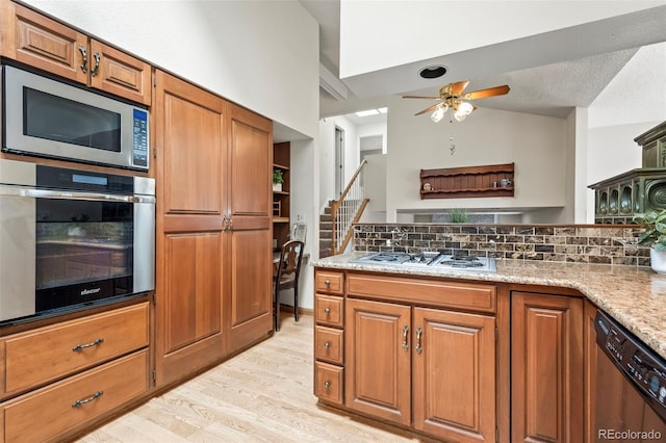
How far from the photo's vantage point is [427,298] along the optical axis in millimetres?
1509

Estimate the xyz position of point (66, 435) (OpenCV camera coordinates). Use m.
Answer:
(-1.36, 1.09, 1.53)

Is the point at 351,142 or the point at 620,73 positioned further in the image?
the point at 351,142

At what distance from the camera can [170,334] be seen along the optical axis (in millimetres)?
1998

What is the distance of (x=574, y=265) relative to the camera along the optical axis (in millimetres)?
1662

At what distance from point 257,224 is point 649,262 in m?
2.66

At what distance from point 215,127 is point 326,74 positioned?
120 inches

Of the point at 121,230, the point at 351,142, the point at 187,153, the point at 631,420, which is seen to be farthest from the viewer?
the point at 351,142

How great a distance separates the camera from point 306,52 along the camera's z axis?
11.4 ft

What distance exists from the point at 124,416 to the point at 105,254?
3.20 ft

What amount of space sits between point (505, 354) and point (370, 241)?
1.13 metres

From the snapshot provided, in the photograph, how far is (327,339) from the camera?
5.85 feet

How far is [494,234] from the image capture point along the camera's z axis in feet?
6.27

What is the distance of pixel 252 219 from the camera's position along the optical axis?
270cm

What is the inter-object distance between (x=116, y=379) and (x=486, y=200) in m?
3.06

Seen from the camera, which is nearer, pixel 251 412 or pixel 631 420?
pixel 631 420

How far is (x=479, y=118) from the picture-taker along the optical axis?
3381mm

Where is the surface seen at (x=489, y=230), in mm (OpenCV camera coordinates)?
(1007, 57, 1930)

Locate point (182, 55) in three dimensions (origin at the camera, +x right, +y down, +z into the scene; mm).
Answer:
(-1026, -1133, 2049)

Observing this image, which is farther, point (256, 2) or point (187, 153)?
point (256, 2)

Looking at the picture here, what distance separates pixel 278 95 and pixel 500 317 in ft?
8.74

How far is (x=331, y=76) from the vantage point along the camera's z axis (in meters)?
4.93

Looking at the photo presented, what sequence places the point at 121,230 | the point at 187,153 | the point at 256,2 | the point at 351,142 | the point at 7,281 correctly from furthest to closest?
the point at 351,142, the point at 256,2, the point at 187,153, the point at 121,230, the point at 7,281
